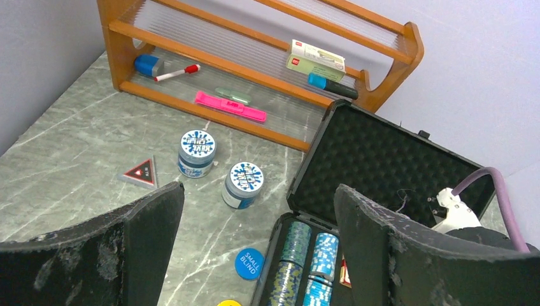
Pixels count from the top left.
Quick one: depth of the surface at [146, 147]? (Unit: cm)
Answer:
The camera is 52.3 centimetres from the surface at [146, 147].
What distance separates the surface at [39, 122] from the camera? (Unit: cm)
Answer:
48.6 centimetres or so.
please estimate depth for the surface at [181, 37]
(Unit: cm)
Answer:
Depth: 54.6 centimetres.
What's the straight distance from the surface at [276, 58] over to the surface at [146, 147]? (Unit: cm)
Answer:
It comes to 31.0 centimetres.
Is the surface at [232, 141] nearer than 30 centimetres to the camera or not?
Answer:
no
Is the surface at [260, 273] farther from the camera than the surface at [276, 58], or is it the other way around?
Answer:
The surface at [276, 58] is the farther one.
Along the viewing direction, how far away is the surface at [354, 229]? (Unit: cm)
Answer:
Looks like 11.3 centimetres.
